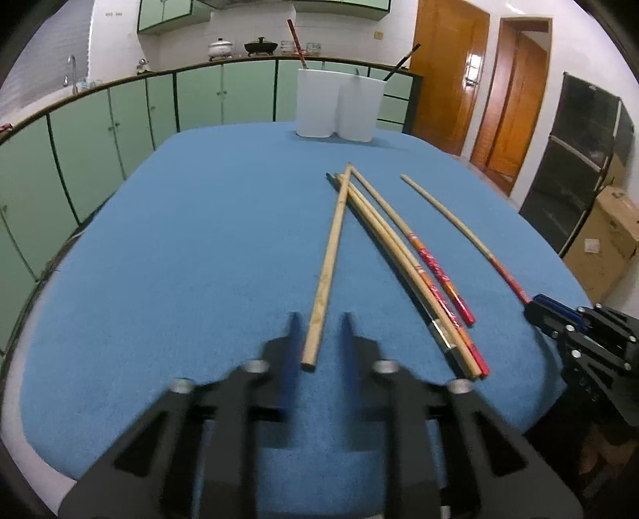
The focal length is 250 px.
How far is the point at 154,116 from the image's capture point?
134.5 cm

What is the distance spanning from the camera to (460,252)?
19.1cm

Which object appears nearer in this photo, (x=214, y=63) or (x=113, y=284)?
(x=113, y=284)

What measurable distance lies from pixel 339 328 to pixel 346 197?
136 millimetres

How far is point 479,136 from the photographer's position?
2.163m

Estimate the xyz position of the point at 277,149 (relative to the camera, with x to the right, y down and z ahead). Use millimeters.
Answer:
(-63, -163, 326)

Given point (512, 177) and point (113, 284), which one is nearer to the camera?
point (113, 284)

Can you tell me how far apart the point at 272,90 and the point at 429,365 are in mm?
2146

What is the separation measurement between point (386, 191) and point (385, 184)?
0.060 ft

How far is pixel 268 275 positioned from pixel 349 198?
0.389ft

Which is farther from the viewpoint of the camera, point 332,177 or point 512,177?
point 512,177

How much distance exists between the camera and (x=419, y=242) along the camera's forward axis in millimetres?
186

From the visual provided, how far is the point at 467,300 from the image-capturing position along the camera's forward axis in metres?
0.151

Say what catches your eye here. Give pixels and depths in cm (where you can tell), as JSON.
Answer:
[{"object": "plain wooden chopstick", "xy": [332, 248], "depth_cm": 17.0}, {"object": "cardboard box", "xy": [603, 236]}, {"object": "blue table", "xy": [180, 240], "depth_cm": 16.9}]

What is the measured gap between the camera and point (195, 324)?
0.120 metres

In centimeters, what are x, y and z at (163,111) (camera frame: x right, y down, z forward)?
(-132.3, -126.9, 145.4)

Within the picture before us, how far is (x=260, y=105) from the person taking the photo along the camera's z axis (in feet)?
5.619

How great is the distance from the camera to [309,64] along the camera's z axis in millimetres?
1476
